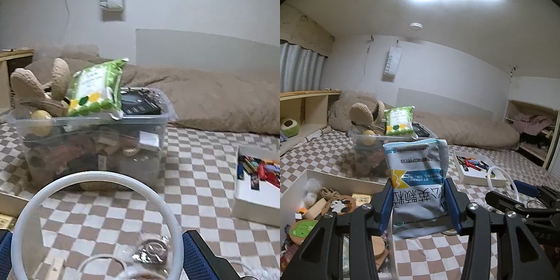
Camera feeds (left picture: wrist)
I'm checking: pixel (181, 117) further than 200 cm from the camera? No.
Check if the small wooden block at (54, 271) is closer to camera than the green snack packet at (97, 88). Yes.
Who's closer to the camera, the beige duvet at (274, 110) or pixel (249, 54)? The beige duvet at (274, 110).
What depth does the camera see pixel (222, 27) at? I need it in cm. Approx. 112.4 cm.
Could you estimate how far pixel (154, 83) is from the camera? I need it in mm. Approx. 1073 mm.
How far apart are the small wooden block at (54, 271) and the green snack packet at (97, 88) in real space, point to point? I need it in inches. Approx. 14.3 in.
